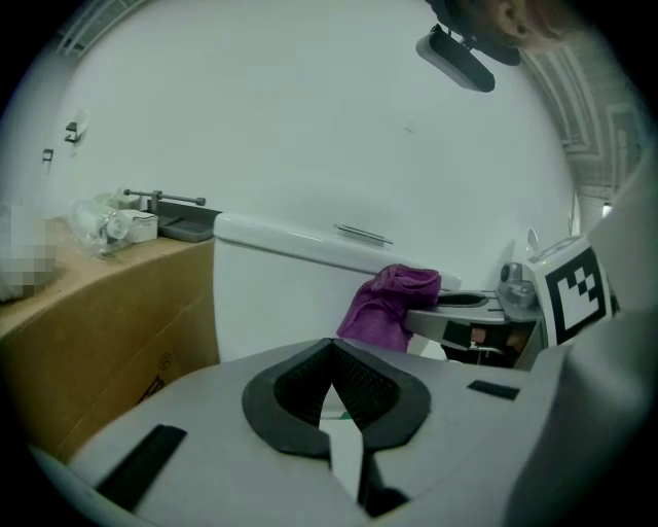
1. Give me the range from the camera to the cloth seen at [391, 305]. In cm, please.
14.4 cm.
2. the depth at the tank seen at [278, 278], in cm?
16.9 cm.
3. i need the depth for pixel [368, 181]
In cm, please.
35.4 cm.
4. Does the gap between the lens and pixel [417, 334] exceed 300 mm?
No.
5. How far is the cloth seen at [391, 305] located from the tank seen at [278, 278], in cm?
12.3 cm.
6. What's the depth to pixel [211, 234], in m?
0.302 m.
